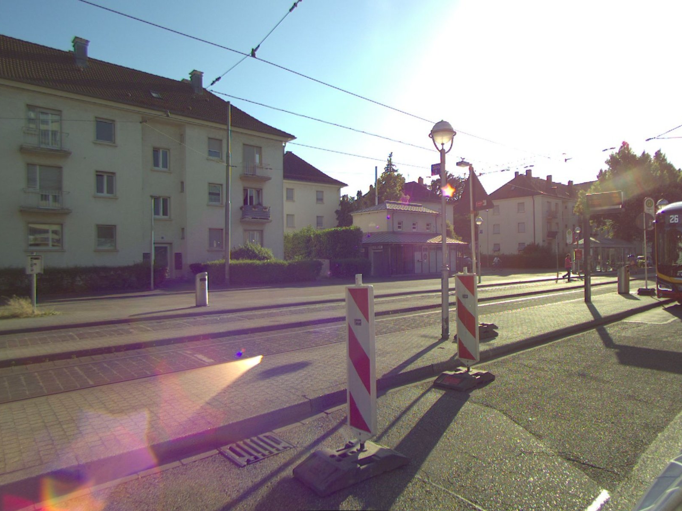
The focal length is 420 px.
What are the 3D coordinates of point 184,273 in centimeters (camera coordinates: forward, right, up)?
(2673, -984, -111)

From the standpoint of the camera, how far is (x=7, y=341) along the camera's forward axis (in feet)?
28.0

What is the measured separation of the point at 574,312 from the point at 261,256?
64.1ft

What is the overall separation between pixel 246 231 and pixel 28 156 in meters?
12.7

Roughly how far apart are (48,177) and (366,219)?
913 inches

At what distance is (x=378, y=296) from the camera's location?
17.0 meters

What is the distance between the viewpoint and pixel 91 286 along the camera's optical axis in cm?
1980

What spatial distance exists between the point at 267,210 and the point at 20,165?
13.8 meters

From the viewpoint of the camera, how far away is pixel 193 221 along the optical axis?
26.9 meters

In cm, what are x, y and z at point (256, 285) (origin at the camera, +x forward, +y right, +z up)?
(2389, -475, -160)

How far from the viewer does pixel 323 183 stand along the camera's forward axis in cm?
5058

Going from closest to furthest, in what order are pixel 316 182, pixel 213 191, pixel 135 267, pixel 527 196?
1. pixel 135 267
2. pixel 213 191
3. pixel 316 182
4. pixel 527 196

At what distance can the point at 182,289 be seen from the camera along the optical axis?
21019mm

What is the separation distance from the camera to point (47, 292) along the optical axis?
18673mm

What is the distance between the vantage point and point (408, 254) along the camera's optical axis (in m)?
35.1

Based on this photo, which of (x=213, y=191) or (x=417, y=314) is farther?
(x=213, y=191)

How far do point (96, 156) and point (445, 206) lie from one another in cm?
2258

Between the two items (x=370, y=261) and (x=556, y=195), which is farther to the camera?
(x=556, y=195)

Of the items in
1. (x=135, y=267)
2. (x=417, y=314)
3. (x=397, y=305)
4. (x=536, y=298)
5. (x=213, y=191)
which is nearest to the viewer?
(x=417, y=314)

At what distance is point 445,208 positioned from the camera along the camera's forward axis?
749 centimetres

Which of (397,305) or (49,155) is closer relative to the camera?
(397,305)

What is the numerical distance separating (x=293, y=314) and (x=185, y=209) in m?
18.6

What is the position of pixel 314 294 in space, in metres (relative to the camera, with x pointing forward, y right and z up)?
(17.78, -1.12, -1.58)
